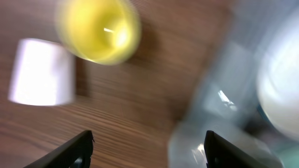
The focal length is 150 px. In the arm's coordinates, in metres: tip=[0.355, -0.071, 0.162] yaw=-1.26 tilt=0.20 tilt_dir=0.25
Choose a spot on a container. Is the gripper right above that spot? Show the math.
Container: at (219, 121)
Going straight down, the gripper lands at: (148, 78)
Error right in the image: about 0.137 m
Error up in the image: about -0.084 m
Image right, in the arm's axes = (cos(yaw), sin(yaw)) = (cos(-1.26), sin(-1.26)) = (0.306, -0.952)
Image up, in the arm's axes = (-sin(yaw), cos(yaw)) = (0.952, 0.306)
Move = error right * image right + error up * image up = 0.137 * (0.306, -0.952) + (-0.084) * (0.952, 0.306) = (-0.038, -0.156) m
Target = tip + move = (0.355, -0.071) + (-0.038, -0.156) = (0.317, -0.227) m
Distance to move = sqrt((-0.038)^2 + (-0.156)^2) = 0.161 m
Lined up (within 0.02 m)? 0.161 >= 0.02, so no
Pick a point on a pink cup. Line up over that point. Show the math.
Pink cup: at (42, 72)
Going straight down, the gripper lands at: (148, 78)
Error right in the image: about -0.153 m
Error up in the image: about 0.017 m
Image right, in the arm's axes = (cos(yaw), sin(yaw)) = (cos(-1.26), sin(-1.26)) = (0.306, -0.952)
Image up, in the arm's axes = (-sin(yaw), cos(yaw)) = (0.952, 0.306)
Move = error right * image right + error up * image up = -0.153 * (0.306, -0.952) + 0.017 * (0.952, 0.306) = (-0.031, 0.151) m
Target = tip + move = (0.355, -0.071) + (-0.031, 0.151) = (0.324, 0.080) m
Distance to move = sqrt((-0.031)^2 + 0.151^2) = 0.154 m
Lined up already (within 0.02 m)? 0.154 >= 0.02, so no
